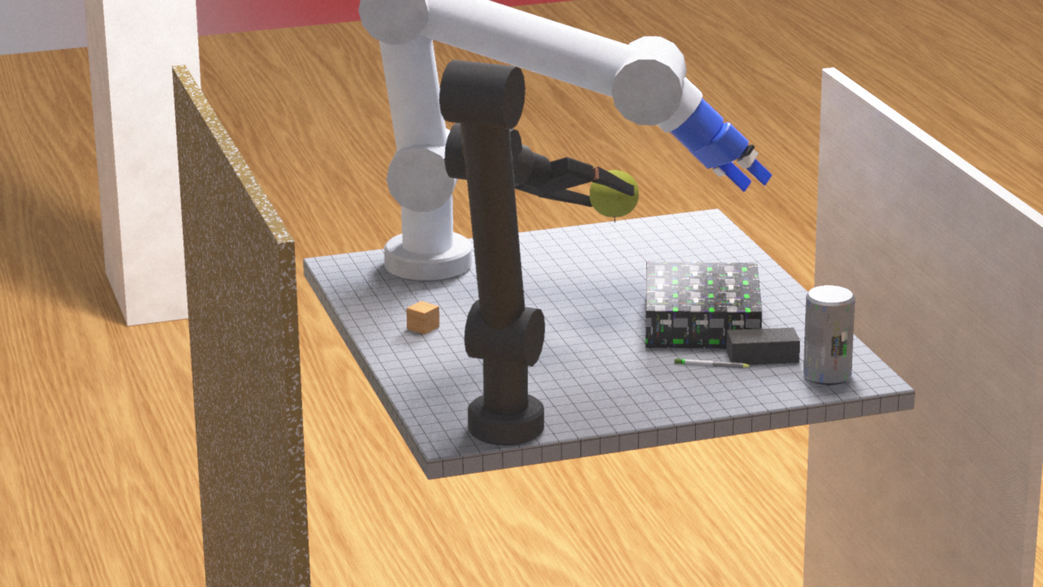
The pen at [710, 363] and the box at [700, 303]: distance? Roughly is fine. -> approx. 0.1 m
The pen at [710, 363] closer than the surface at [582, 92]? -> yes
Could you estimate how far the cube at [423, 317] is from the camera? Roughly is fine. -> approx. 3.6 m
